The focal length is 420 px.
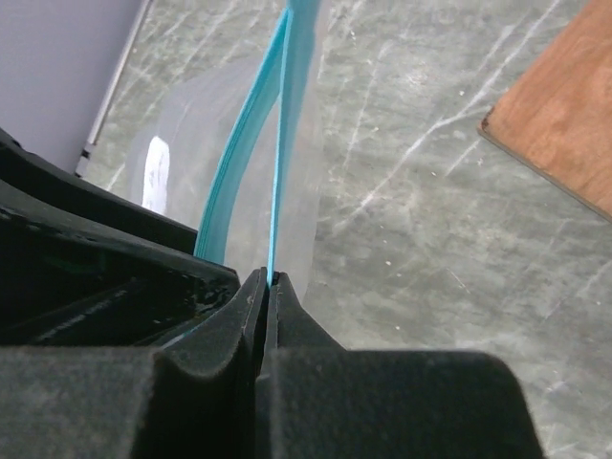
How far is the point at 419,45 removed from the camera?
30.3 centimetres

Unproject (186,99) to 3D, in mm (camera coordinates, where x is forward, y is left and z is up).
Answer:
(395, 116, 125)

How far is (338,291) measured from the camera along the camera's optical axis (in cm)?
30.9

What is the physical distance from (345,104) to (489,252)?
0.15 metres

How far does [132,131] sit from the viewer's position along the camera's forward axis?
0.43 metres

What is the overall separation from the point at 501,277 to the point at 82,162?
1.546 feet

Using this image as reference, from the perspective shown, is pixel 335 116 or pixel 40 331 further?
pixel 335 116

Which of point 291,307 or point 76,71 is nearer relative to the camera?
point 291,307

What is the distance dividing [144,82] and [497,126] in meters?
0.35

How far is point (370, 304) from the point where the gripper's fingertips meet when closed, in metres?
0.16

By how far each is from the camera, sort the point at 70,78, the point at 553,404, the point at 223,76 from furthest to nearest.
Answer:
1. the point at 70,78
2. the point at 223,76
3. the point at 553,404

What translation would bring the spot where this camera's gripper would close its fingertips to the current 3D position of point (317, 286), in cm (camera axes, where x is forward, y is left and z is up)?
(16.7, -2.2, -2.5)

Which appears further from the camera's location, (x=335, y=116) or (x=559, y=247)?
(x=335, y=116)

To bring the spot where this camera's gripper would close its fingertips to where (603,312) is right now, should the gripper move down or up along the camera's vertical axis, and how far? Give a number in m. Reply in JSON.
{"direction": "down", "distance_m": 0.028}

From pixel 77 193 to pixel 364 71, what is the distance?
0.796 feet

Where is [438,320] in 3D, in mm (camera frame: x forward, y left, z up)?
(276, -86, -60)

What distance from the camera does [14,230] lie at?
0.10 meters

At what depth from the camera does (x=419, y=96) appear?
0.979 feet

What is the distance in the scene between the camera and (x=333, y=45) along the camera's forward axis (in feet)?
1.09

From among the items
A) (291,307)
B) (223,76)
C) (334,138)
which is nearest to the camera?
(291,307)

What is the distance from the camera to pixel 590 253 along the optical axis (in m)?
0.24

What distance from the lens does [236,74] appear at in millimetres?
371

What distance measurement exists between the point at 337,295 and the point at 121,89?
333mm

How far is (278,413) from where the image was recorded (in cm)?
3.1

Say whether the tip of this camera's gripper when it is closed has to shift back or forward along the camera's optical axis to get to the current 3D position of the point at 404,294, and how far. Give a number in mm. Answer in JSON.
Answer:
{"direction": "forward", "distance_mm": 138}

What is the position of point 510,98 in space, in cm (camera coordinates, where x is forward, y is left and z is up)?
(26.0, -12.6, 8.1)

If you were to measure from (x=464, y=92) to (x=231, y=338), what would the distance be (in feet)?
0.86
